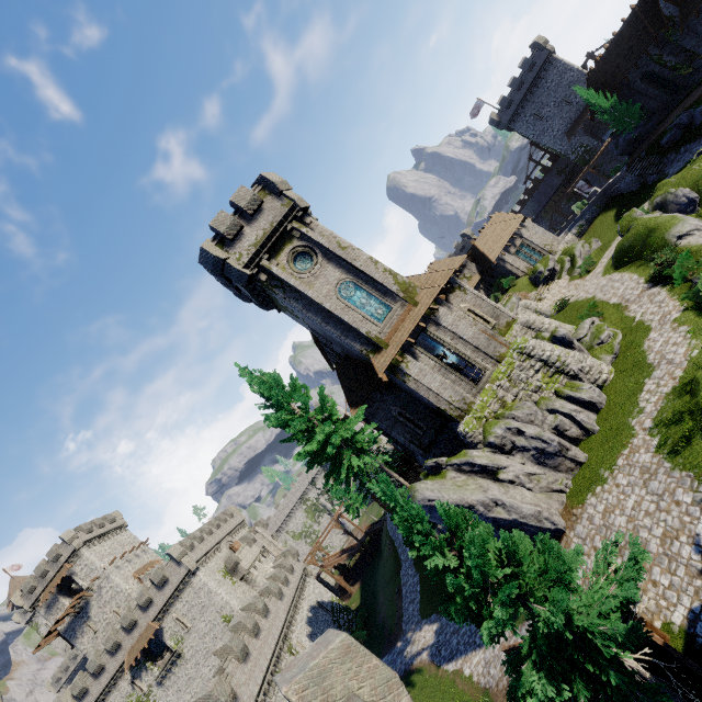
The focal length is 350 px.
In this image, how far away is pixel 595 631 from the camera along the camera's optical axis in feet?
29.6

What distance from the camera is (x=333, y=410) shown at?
2189 cm

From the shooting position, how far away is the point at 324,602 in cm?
4209

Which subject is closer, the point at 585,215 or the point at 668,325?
the point at 668,325

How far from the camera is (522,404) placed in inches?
783

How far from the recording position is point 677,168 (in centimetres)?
3088

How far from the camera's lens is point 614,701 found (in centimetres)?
940

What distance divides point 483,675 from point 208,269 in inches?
1132

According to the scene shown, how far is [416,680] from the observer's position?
24438mm

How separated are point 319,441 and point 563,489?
12.6 metres

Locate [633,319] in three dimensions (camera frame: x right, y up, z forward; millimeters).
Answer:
(17100, 1893, 21250)

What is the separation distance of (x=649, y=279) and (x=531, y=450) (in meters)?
14.4

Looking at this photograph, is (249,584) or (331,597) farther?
(249,584)

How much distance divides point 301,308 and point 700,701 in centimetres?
2243

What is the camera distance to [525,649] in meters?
10.0

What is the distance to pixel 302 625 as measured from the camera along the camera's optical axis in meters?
35.6

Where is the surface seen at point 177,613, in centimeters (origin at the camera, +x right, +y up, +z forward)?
(-2182, -3298, 4406)

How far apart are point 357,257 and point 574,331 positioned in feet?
50.9

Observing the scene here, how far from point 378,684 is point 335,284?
1978cm

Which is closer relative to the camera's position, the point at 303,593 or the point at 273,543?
the point at 303,593

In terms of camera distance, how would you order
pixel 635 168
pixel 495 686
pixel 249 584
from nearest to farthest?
pixel 495 686, pixel 635 168, pixel 249 584

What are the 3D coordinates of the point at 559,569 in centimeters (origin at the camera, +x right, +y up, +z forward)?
(557, -583, 935)

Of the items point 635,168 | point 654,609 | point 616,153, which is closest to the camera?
point 654,609
